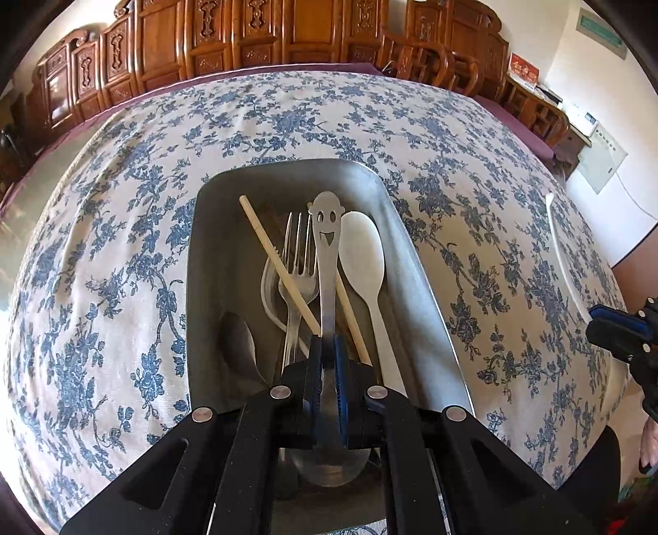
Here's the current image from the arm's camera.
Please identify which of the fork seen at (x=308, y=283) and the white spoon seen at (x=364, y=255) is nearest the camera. the fork
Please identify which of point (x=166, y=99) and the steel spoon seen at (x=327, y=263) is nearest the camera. the steel spoon seen at (x=327, y=263)
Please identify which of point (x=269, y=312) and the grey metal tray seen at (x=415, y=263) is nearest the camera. the grey metal tray seen at (x=415, y=263)
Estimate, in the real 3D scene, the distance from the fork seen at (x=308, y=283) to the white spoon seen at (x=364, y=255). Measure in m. approx. 0.05 metres
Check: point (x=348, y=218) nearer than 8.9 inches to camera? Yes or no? yes
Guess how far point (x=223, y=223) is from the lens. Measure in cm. approx. 17 centimetres
